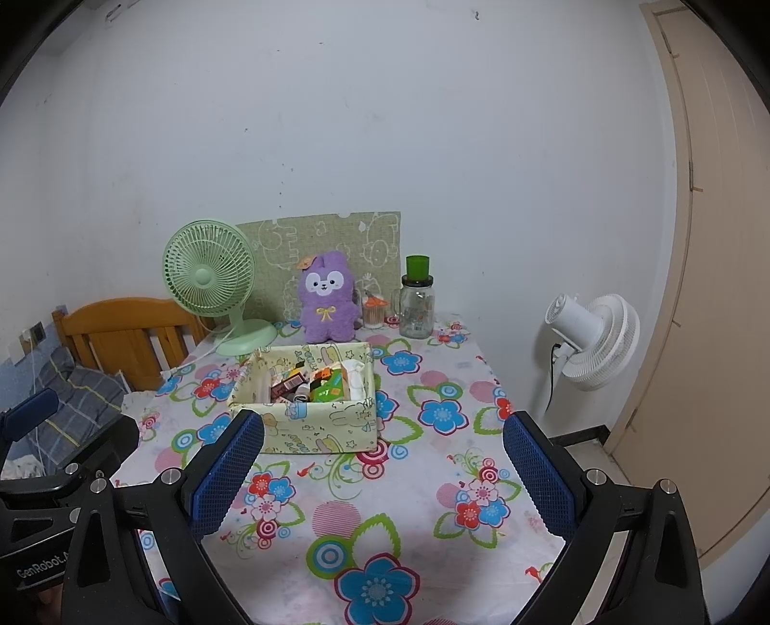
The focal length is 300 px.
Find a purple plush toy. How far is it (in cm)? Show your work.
Position in the image: (325, 289)
Endpoints: (300, 299), (352, 295)
Apparent span = √((352 - 300)² + (299 - 295)²) = 52 px
Physical span ≈ 12.7 cm
Depth = focal length × physical span / apparent span = 300 × 12.7 / 52 = 73.3 cm
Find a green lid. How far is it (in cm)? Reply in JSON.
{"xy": [418, 265], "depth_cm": 63.5}
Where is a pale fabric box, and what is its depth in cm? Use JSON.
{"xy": [314, 426], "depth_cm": 35.9}
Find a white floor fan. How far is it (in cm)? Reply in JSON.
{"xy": [600, 332], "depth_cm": 64.0}
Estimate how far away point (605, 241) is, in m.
0.737
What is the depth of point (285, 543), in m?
0.263
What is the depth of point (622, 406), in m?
1.039
